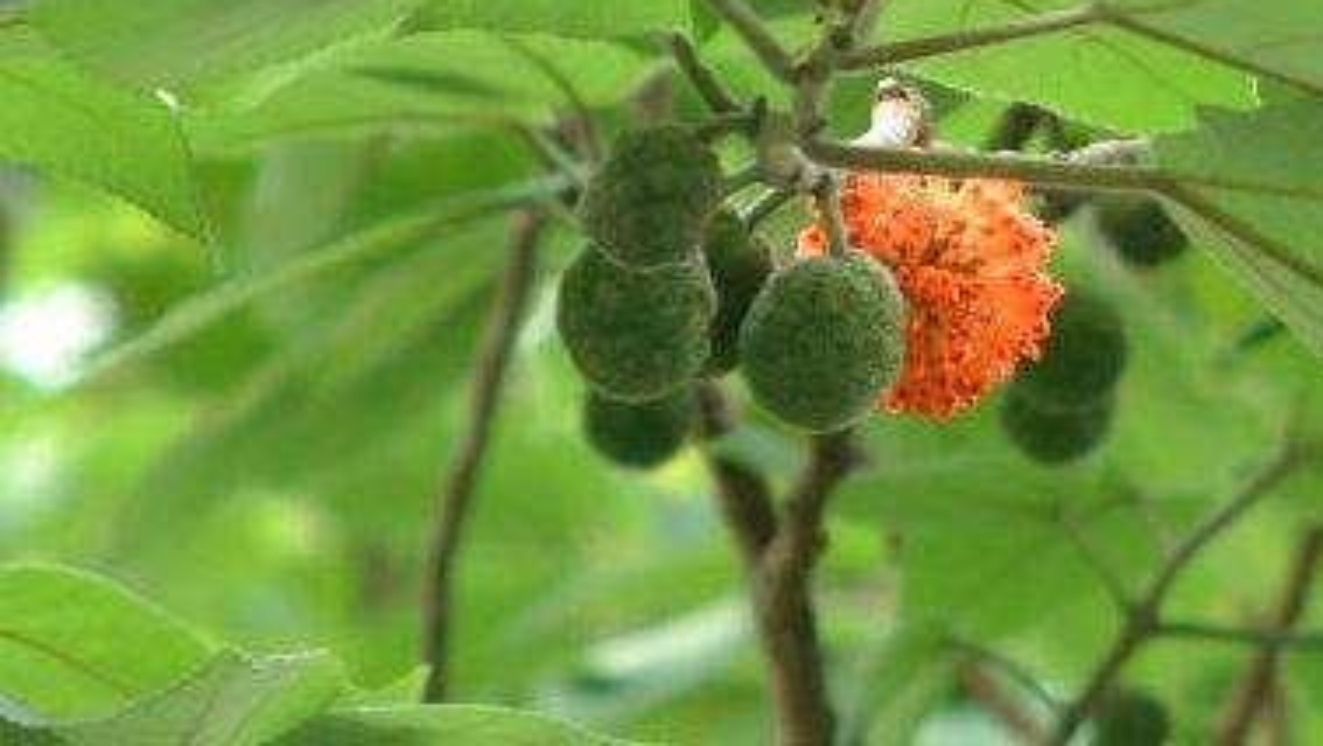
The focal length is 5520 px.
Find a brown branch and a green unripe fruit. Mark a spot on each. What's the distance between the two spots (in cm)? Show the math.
Brown branch: pixel (474, 450), depth ≈ 90.4 cm
Green unripe fruit: pixel (824, 341), depth ≈ 61.8 cm
Gap in the image plane ≈ 6.5 cm
Depth gap = 90.4 - 61.8 = 28.6 cm
Straight-line distance = √(gap in the image plane² + depth gap²) = √(6.5² + 28.6²) = 29.3 cm
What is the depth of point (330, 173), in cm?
96.2
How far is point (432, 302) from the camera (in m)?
0.971
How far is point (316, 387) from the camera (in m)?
0.976
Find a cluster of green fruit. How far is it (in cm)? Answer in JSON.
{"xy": [708, 306], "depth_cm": 63.6}
